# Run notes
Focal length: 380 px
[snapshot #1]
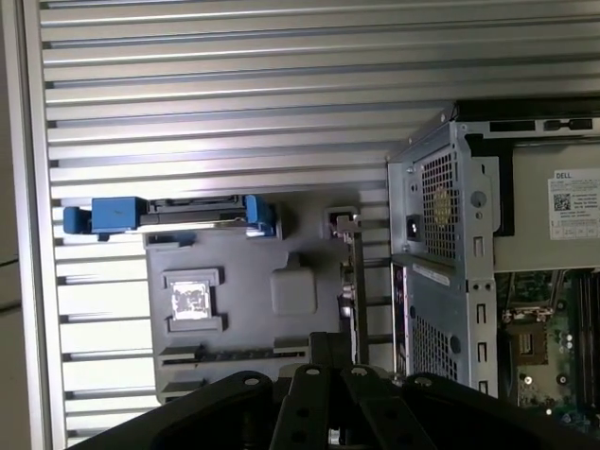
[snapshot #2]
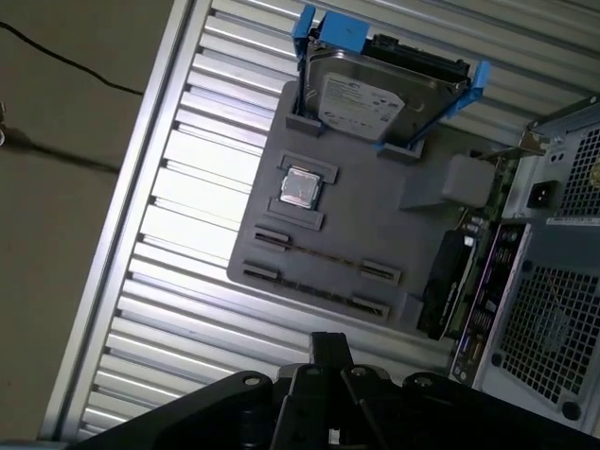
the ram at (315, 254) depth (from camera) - 36.5 centimetres
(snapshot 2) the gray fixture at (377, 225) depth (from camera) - 36.8 centimetres
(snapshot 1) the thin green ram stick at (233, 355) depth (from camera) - 36.6 centimetres
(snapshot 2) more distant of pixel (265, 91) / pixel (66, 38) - pixel (66, 38)
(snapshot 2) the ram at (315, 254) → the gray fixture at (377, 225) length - 6.9 centimetres
